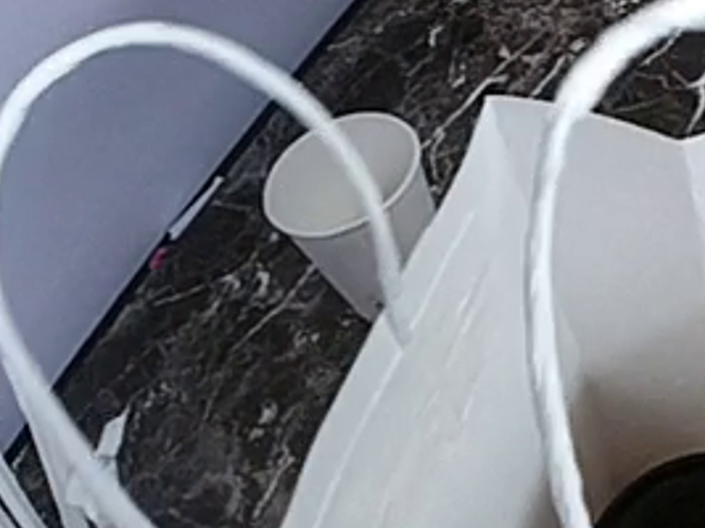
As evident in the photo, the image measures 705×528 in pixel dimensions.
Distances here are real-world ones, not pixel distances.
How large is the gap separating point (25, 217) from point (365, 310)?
0.855 ft

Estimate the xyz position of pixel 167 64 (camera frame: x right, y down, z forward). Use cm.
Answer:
(-14.1, -15.5, 68.1)

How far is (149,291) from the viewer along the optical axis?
651mm

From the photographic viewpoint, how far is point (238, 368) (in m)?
0.571

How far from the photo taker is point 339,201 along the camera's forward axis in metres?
0.505

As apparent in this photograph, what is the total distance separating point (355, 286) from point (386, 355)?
0.300 m

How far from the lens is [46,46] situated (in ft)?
1.956

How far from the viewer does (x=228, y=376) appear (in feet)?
1.873

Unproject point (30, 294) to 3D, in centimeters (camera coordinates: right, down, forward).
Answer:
(-23.2, 1.9, 62.7)

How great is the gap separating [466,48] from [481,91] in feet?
0.189

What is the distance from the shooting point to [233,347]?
584mm

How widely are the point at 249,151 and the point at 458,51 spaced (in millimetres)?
181

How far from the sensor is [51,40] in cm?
59.7

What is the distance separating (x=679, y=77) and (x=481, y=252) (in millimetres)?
424

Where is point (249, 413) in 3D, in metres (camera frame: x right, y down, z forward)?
(-0.063, 0.091, 0.544)

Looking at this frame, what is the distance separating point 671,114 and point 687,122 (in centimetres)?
1.3

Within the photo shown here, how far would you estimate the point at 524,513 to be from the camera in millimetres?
276

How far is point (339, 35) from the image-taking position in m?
0.790
